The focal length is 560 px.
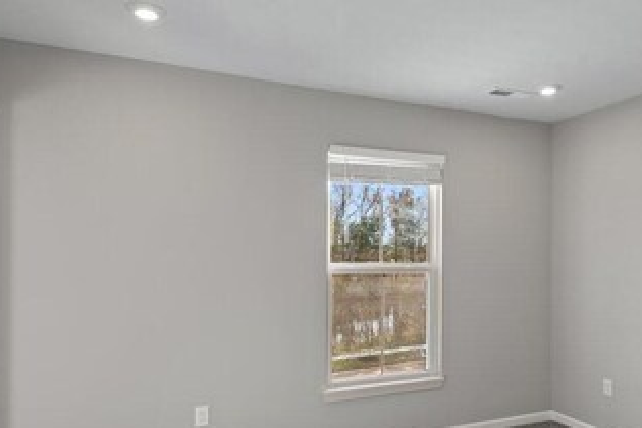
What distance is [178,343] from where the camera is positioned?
11.3 feet

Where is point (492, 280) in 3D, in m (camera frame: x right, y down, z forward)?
(1.36, 0.52, 4.25)

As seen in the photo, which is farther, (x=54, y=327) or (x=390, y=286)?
(x=390, y=286)

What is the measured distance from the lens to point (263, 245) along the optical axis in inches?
144

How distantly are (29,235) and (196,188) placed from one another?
2.94ft

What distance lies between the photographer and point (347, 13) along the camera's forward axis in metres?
2.71

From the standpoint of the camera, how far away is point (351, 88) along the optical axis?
384cm

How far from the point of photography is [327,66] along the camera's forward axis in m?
3.41

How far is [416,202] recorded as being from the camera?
4.18 metres

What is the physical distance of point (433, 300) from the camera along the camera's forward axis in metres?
4.15

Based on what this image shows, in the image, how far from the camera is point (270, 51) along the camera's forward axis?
3.23 m

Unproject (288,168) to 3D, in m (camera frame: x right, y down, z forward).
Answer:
(-0.18, -0.29, 3.75)

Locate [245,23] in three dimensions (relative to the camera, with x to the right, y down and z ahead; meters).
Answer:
(-0.34, -0.91, 2.87)

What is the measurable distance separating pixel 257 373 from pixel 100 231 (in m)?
1.25

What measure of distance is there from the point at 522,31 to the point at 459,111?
147 centimetres

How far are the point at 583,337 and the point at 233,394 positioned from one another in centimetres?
263

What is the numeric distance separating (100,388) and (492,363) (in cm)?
273

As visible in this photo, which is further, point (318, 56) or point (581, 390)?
point (581, 390)

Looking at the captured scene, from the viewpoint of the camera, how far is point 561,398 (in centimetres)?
427

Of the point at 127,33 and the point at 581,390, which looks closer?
the point at 127,33

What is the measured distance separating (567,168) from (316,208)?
210cm
